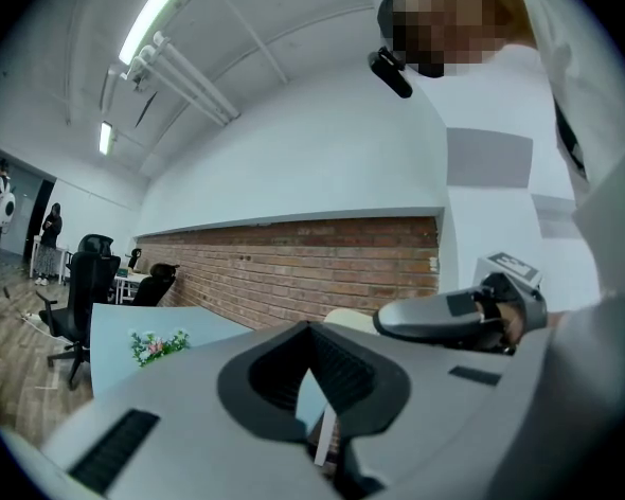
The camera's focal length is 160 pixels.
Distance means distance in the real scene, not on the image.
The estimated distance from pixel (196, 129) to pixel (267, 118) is 1704 millimetres.
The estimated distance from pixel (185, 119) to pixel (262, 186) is 2279 millimetres.
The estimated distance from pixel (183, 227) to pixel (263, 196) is 1025 millimetres.
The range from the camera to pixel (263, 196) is 897 millimetres.
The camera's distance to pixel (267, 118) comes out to 1124 millimetres.
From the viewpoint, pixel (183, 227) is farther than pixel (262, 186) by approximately 364 millimetres.
